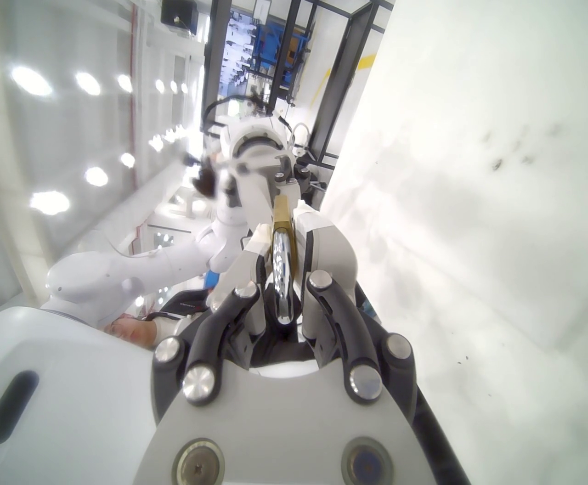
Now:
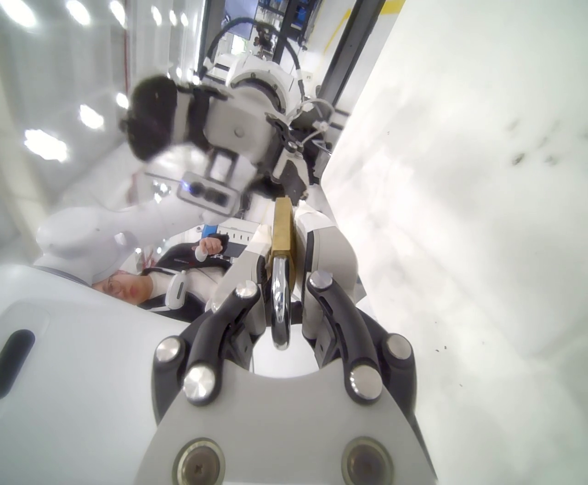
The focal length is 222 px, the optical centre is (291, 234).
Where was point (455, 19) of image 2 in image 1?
[420, 62]
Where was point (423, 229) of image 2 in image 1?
[422, 242]
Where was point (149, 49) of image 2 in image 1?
[153, 114]
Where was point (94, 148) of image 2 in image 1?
[99, 204]
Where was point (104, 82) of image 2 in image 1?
[111, 144]
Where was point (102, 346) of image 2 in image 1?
[106, 389]
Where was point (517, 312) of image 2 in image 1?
[527, 305]
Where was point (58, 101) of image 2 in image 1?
[67, 162]
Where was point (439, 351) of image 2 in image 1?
[461, 363]
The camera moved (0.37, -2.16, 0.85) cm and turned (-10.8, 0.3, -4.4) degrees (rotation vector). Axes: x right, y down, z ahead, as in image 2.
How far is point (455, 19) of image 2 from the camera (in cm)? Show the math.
Match in image 1: (420, 62)
Lens distortion: too large to triangulate
Depth ~ 24.9 cm
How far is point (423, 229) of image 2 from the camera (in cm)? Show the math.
Match in image 1: (422, 242)
Lens distortion: small
Corrected for the turn = (422, 242) rotated by (10.8, -0.3, 4.4) degrees = (422, 210)
Parallax in y = 210 - 229 = -19 px
Pixels from centre = 210 - 234 = -24 px
Depth = (focal length * move down - pixels from centre * move ahead) / parallax = (222 * (-2.16) - (-24) * 0.85) / (-19) = (-479.52 - (-20.4)) / (-19) = -459.12 / (-19) = 24.2 cm
